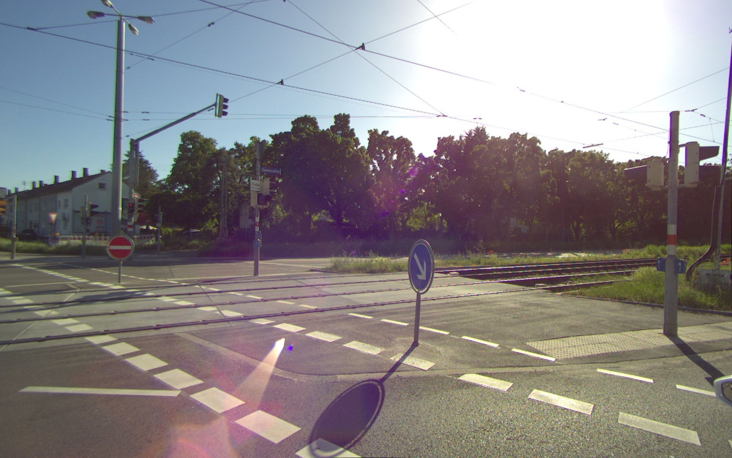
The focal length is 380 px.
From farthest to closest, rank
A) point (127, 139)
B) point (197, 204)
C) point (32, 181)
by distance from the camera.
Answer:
point (32, 181) > point (197, 204) > point (127, 139)

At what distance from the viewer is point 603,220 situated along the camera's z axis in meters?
62.0

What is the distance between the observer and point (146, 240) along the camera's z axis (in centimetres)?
3610

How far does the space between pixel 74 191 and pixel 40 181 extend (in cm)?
3001

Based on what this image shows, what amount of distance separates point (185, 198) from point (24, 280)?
24.7 meters

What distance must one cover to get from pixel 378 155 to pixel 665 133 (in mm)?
41423

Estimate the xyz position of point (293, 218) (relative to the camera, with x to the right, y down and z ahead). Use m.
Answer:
(-9.95, -1.70, 49.62)

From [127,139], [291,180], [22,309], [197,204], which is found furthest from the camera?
[197,204]

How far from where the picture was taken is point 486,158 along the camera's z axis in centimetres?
4154

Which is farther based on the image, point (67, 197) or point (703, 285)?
point (67, 197)

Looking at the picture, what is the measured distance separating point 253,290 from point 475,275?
7705mm

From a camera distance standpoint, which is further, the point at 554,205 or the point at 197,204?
the point at 554,205

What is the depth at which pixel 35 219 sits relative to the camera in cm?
6184

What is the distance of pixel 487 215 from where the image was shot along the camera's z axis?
56.4m

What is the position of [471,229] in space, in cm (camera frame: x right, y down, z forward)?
(1540, -28, 5648)

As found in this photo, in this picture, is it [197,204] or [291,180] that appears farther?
[197,204]

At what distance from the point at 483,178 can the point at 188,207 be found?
30186 millimetres

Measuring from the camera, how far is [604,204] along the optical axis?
4650cm

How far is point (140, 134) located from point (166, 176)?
5740 centimetres

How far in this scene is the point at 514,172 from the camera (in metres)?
39.6

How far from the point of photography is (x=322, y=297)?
785cm

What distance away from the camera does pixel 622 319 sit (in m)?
6.41

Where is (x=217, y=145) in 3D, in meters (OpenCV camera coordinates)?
(-23.65, -12.92, 58.73)
